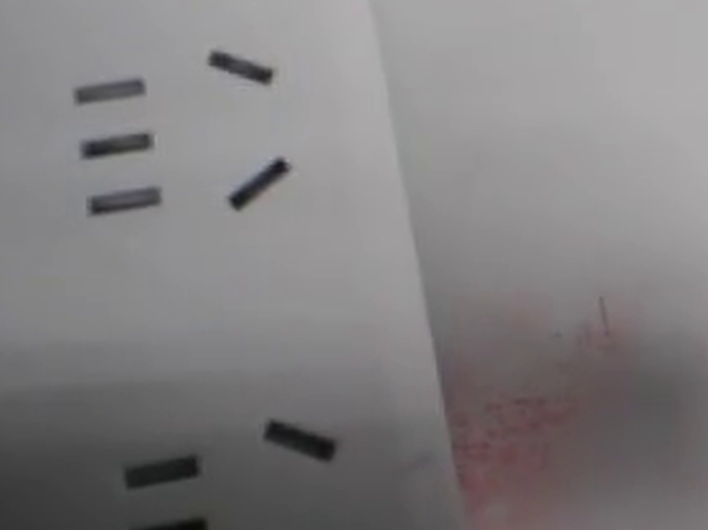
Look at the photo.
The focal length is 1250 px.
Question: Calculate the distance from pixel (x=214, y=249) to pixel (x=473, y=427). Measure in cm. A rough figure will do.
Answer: 5 cm.

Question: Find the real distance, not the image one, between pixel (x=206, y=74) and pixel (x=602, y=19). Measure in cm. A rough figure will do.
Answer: 6 cm.

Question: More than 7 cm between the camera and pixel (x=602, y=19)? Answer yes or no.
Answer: Yes.

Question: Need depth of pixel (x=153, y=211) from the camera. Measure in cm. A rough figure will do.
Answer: 13 cm.

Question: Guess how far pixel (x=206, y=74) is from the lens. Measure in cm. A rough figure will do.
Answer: 13 cm.

